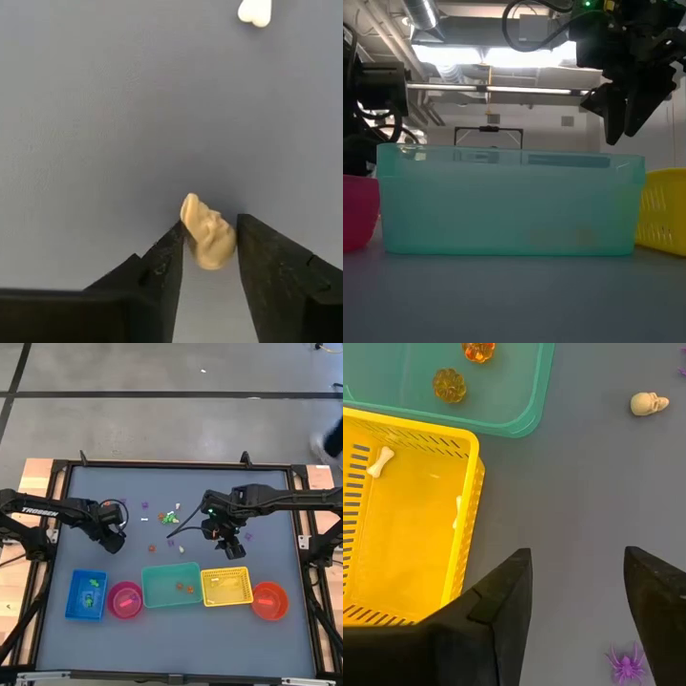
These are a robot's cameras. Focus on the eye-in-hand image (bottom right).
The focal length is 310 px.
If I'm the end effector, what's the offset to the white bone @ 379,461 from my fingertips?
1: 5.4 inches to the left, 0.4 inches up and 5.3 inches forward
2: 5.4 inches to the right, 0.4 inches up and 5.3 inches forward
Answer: 1: 5.4 inches to the left, 0.4 inches up and 5.3 inches forward
